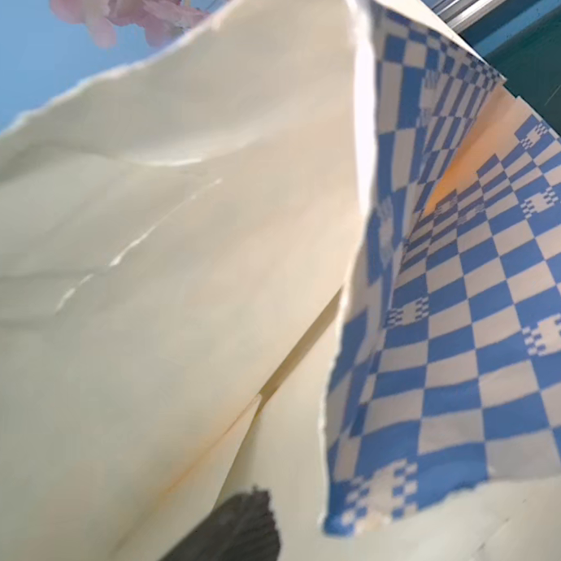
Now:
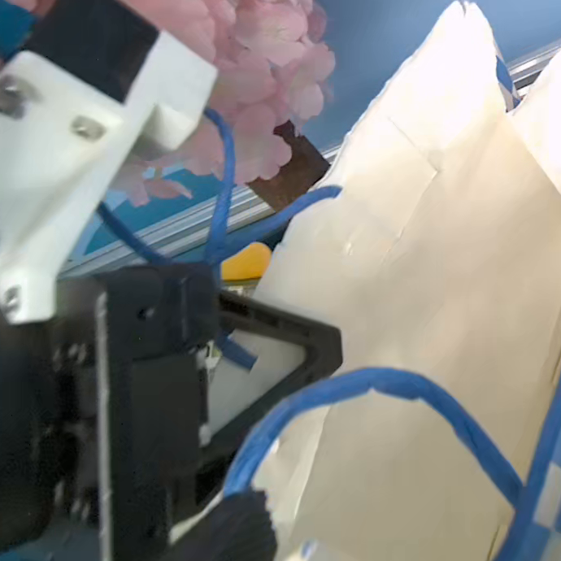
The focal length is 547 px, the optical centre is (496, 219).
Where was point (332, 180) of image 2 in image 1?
moved
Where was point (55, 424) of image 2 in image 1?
moved
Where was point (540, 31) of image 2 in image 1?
out of view
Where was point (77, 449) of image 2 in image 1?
moved
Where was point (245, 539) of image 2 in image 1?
on the gripper
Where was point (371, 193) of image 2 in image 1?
moved
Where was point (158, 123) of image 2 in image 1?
moved
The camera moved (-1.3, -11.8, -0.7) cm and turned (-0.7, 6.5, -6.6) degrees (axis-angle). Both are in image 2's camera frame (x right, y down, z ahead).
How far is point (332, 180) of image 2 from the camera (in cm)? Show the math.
Same point in image 1: it moved, so can't triangulate
Depth by eye ≈ 22.5 cm
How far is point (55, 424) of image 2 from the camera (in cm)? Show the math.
Same point in image 1: it moved, so can't triangulate
Depth by eye ≈ 13.9 cm
